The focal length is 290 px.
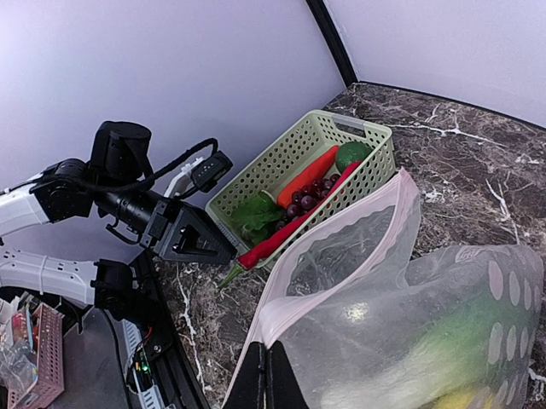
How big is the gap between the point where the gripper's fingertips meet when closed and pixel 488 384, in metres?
0.252

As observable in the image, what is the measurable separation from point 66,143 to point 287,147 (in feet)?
1.525

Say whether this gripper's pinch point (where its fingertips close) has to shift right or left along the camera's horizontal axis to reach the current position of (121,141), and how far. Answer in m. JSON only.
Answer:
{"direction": "left", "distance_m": 0.167}

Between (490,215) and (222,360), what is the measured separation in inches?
17.52

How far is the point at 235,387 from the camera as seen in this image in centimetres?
6.5

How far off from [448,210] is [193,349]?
17.87 inches

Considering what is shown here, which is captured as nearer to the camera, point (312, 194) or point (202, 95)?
point (312, 194)

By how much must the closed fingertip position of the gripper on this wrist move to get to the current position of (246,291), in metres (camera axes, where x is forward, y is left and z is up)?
(0.369, 0.032, -0.090)

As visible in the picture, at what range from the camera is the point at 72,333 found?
624 mm

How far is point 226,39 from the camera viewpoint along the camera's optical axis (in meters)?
0.582

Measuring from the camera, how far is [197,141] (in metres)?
0.649

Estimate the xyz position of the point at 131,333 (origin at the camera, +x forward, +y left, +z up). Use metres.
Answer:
(0.520, 0.275, -0.265)

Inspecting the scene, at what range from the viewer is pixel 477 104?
1.535ft

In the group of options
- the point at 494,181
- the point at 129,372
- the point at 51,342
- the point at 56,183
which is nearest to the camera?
the point at 56,183

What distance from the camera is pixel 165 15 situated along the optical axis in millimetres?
499

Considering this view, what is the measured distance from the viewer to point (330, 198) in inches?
15.29

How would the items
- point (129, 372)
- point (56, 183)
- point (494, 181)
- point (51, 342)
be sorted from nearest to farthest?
point (56, 183) → point (494, 181) → point (129, 372) → point (51, 342)

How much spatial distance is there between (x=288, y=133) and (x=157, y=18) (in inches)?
14.64

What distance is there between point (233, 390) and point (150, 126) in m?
0.611

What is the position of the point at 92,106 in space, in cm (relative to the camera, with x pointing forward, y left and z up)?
(50.3, 35.3, 20.3)

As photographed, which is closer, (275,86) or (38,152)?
(38,152)

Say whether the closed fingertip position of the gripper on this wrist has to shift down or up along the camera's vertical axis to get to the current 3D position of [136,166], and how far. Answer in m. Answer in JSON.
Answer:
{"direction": "up", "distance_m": 0.099}

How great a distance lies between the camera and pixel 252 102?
0.676m

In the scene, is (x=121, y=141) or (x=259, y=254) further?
(x=259, y=254)

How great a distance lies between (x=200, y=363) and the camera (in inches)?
16.05

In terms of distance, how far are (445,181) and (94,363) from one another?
783mm

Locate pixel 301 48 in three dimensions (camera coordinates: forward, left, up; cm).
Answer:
(67.9, -9.4, 40.4)
